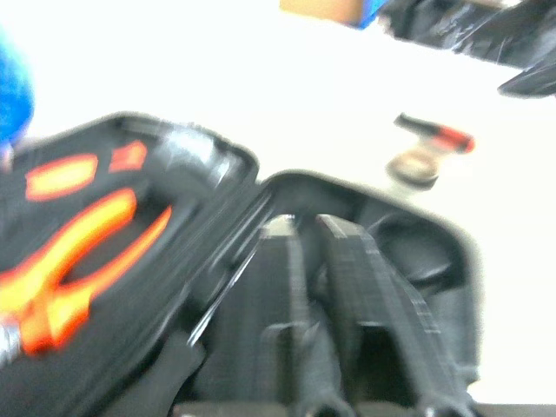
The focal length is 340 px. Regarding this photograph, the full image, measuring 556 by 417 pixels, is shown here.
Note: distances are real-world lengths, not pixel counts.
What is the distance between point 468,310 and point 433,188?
0.131 meters

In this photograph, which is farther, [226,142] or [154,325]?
[226,142]

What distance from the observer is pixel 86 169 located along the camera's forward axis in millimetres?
209

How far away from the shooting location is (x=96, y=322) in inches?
5.61

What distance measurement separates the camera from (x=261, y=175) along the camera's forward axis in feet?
0.846

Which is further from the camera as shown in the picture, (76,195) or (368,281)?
(76,195)

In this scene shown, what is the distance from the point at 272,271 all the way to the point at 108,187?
0.549 ft

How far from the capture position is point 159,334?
144 mm

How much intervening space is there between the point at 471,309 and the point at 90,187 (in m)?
0.217

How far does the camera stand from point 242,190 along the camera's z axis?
0.219 m

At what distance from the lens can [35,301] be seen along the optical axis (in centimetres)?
14.7

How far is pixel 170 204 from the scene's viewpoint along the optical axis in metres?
0.201

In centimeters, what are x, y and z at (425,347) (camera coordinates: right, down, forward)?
(2.5, 2.3, 5.7)

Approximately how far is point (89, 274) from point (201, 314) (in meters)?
0.061

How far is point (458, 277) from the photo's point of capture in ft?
0.611

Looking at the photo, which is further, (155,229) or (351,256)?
(155,229)

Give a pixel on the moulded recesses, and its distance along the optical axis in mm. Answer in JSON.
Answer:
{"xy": [418, 251], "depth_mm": 198}

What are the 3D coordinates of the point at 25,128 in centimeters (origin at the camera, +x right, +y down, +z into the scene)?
(-16.3, -5.3, 22.0)
